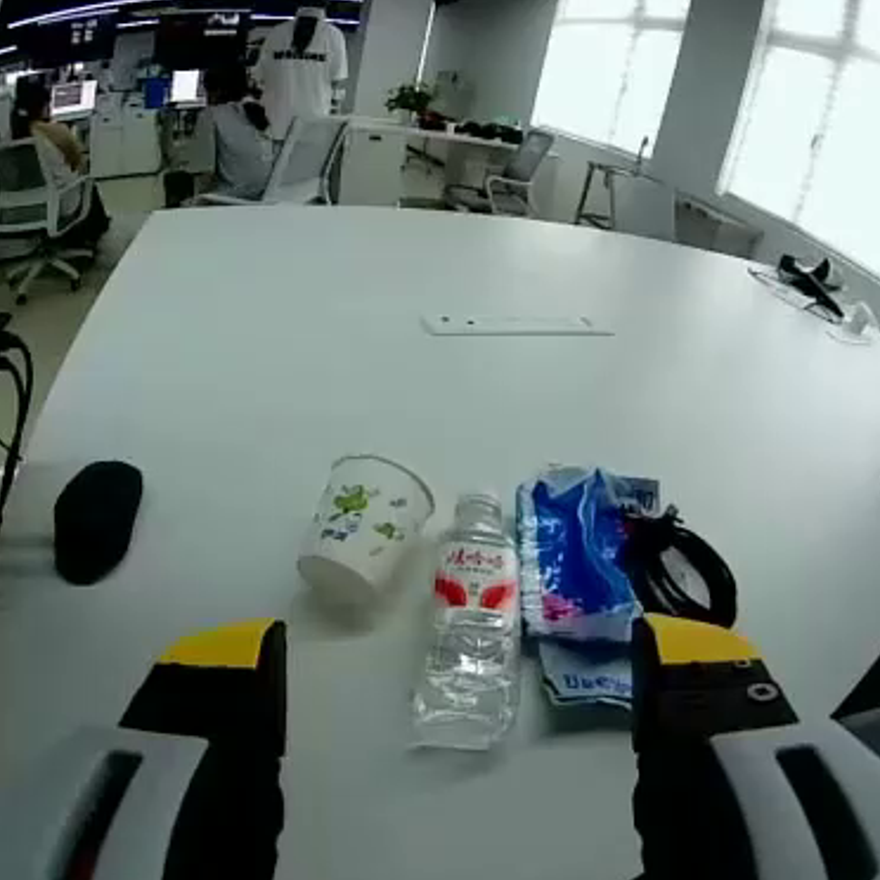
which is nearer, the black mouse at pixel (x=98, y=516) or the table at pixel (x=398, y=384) black mouse
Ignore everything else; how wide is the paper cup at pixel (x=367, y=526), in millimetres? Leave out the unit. 61
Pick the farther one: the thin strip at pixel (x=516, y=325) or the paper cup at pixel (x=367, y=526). thin strip
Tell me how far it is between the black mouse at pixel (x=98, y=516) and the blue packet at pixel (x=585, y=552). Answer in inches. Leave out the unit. 13.2
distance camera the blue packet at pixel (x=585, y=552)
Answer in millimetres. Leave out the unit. 319
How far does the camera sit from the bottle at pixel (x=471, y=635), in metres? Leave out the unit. 0.241
